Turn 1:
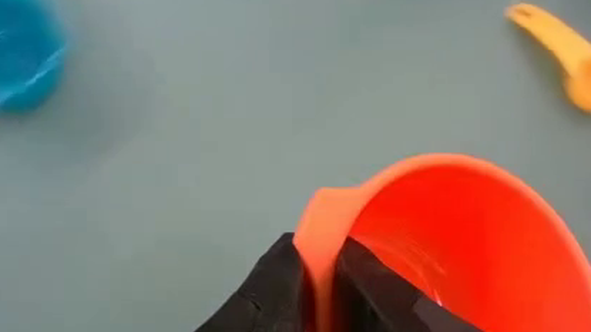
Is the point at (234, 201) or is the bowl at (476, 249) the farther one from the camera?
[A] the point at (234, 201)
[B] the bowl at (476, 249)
A
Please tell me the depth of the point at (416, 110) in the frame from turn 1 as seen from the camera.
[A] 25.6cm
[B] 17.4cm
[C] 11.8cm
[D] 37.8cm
D
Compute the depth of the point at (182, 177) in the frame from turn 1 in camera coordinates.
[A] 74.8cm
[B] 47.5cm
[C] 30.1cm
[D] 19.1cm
C
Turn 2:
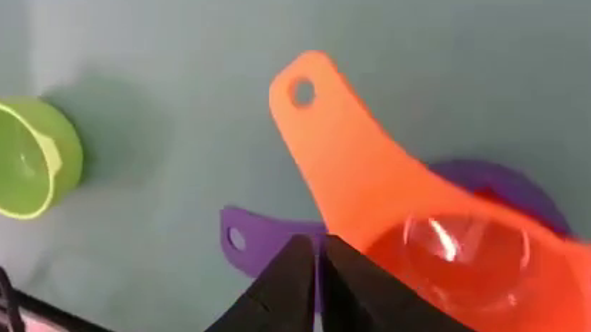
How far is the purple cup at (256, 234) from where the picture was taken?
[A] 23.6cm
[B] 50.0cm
A
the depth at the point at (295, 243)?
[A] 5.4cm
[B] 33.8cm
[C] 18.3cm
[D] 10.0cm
D
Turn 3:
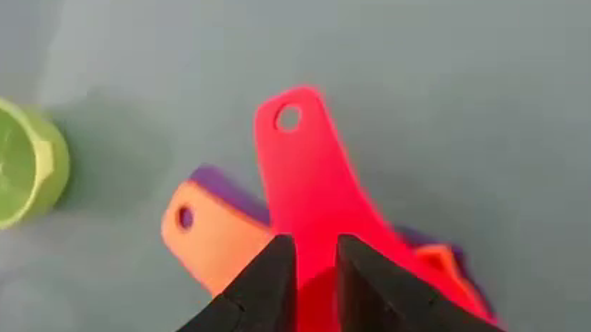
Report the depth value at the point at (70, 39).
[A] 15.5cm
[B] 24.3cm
B
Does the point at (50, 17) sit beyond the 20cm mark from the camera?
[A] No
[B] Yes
B
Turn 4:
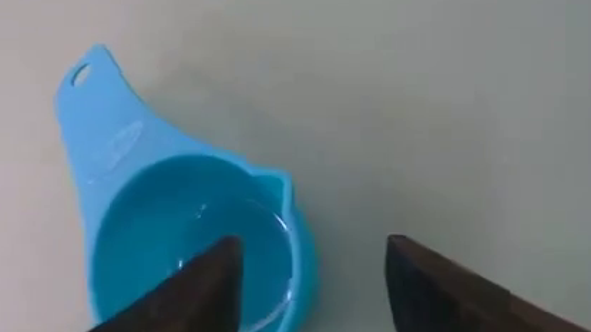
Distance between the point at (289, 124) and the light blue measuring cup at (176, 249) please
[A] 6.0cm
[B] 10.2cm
A
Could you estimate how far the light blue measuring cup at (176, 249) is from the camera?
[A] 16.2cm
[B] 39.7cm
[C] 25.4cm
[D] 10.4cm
A
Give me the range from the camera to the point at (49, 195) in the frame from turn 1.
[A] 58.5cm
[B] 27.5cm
B
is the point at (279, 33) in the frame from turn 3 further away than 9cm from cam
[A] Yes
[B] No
A
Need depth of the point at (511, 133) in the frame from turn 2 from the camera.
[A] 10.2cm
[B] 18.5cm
B
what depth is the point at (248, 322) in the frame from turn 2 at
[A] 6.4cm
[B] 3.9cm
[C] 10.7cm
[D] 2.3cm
A
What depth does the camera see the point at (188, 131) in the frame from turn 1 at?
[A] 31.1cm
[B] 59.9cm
A
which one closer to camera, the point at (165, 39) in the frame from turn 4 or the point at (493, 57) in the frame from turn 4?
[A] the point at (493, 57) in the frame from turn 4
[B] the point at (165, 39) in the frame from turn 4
A
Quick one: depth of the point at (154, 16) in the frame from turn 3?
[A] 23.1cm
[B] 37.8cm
A
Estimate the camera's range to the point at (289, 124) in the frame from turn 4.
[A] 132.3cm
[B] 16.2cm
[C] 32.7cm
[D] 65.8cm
B
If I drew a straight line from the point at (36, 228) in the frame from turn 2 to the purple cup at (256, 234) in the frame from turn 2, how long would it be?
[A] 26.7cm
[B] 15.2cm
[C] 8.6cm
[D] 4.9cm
B
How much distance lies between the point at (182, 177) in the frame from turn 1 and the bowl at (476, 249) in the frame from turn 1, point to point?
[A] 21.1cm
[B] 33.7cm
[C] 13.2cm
A
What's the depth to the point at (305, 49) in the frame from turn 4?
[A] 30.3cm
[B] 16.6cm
B
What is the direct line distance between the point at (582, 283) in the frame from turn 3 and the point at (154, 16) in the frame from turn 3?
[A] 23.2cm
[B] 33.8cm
A
